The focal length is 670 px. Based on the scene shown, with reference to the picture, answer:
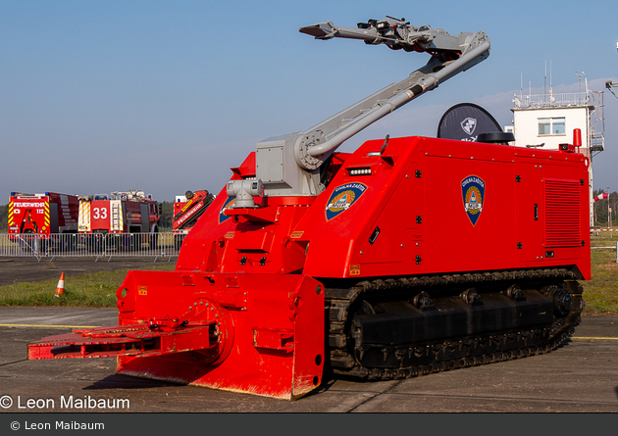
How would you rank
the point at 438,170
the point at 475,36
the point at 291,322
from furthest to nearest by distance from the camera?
the point at 475,36 > the point at 438,170 > the point at 291,322

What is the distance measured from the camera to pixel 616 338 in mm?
10555

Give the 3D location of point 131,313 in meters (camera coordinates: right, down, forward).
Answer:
(-2.24, 1.21, 8.49)

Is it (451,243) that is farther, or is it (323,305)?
(451,243)

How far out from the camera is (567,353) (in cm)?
955

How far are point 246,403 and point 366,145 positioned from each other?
346 cm

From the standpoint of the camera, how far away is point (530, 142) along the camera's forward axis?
5012cm

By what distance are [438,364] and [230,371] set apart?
2588mm

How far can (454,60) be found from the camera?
1011 cm

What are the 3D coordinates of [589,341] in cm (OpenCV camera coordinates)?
(438, 193, 1047)

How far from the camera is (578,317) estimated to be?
33.7 ft

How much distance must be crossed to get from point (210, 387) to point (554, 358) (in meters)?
4.81

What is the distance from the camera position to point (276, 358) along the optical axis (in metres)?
7.09

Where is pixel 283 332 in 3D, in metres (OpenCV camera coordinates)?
(-0.26, 1.17, 6.85)

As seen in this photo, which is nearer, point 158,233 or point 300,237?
point 300,237

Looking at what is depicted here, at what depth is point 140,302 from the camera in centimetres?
845

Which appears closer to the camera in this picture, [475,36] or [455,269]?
[455,269]

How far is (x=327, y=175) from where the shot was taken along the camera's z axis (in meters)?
8.74

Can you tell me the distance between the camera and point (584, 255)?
34.6 ft

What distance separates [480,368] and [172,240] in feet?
80.8

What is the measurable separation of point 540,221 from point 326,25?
4208 mm

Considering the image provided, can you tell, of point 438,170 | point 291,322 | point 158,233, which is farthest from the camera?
point 158,233

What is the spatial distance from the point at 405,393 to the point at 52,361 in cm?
511
